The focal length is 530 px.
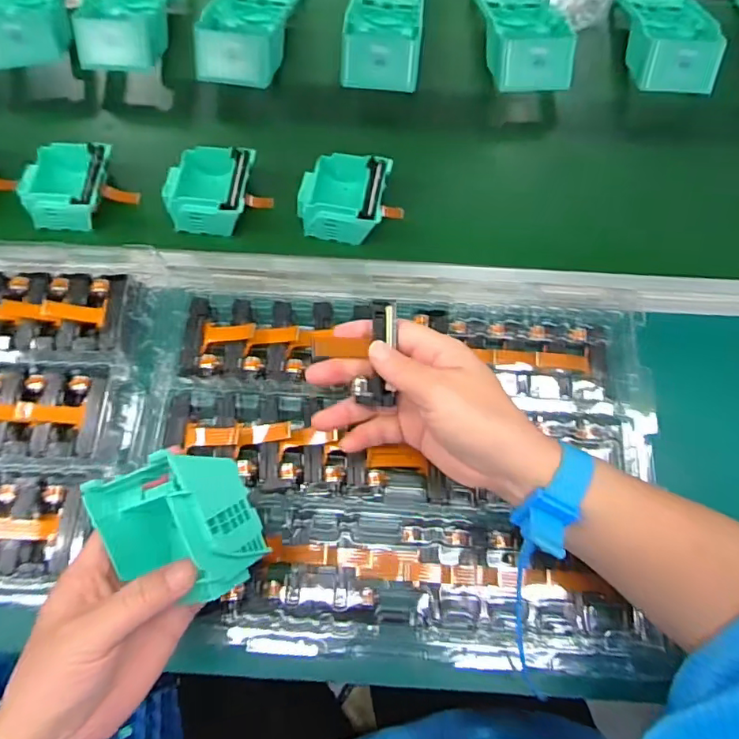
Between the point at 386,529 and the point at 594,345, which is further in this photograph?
the point at 594,345

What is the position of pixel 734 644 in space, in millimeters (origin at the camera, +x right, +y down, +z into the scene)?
(193, 146, 278)

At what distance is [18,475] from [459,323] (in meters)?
0.356

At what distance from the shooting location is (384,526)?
1.257 ft

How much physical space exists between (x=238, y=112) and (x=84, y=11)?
0.670 ft

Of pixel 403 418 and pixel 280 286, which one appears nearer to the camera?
pixel 403 418

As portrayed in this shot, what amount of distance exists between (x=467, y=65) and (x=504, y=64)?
3.59 inches

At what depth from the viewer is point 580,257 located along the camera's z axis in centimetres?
74.9

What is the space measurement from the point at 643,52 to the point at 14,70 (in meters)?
0.684

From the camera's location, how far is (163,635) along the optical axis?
28.9 centimetres

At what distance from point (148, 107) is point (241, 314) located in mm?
326

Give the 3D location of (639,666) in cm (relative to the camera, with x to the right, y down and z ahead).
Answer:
(17.9, 19.7, 34.9)

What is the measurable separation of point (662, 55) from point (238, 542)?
622 mm

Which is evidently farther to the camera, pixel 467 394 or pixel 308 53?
pixel 308 53

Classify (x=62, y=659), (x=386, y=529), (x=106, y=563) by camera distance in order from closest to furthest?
(x=62, y=659)
(x=106, y=563)
(x=386, y=529)

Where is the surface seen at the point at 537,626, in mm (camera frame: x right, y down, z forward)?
(115, 175, 359)

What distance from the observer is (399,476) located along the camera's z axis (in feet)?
1.271

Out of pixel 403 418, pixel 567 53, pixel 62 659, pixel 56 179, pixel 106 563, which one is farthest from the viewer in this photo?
pixel 567 53

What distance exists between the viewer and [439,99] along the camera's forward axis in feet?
1.992

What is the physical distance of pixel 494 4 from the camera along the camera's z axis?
23.95 inches

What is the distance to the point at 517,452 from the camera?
0.958 feet

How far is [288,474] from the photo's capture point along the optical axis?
1.234 ft

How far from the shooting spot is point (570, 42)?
0.554 m
